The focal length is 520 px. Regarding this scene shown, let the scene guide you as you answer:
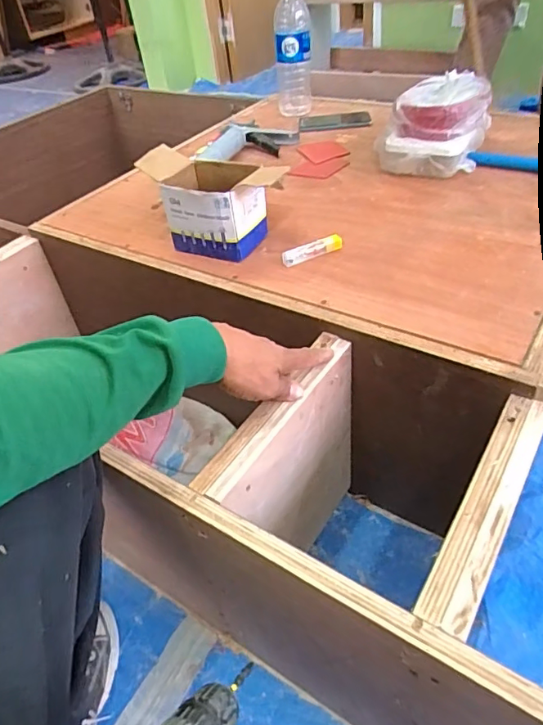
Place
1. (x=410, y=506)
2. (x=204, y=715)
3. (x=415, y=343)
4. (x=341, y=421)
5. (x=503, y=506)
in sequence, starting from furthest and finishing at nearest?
(x=410, y=506) → (x=341, y=421) → (x=415, y=343) → (x=503, y=506) → (x=204, y=715)

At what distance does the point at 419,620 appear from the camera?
1.266 feet

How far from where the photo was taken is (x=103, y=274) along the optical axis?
33.32 inches

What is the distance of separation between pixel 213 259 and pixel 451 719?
0.596 meters

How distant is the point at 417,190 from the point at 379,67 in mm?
1357

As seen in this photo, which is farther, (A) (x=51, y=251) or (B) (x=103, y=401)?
(A) (x=51, y=251)

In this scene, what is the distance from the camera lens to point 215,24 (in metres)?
2.358

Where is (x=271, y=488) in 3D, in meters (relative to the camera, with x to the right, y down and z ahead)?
(0.000, 0.137, 0.565)

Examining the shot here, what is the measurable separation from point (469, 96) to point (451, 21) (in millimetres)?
1282

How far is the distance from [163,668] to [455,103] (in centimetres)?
90.7

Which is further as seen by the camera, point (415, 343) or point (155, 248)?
point (155, 248)

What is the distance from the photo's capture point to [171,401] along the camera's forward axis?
1.527ft

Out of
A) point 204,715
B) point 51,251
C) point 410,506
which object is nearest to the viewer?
point 204,715

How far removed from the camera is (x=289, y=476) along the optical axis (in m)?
0.595

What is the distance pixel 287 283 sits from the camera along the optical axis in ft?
2.282

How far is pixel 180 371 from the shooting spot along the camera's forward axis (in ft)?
1.467

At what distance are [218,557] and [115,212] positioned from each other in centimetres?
64.2

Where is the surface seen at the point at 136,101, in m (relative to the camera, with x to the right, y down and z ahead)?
(-0.408, -0.785, 1.564)

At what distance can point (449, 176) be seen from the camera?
2.788 feet

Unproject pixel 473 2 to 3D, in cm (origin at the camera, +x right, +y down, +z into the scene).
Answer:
(53.3, -94.8, 136.7)

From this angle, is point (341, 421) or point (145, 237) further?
point (145, 237)

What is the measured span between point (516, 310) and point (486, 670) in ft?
1.275

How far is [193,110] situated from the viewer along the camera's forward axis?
4.865 feet
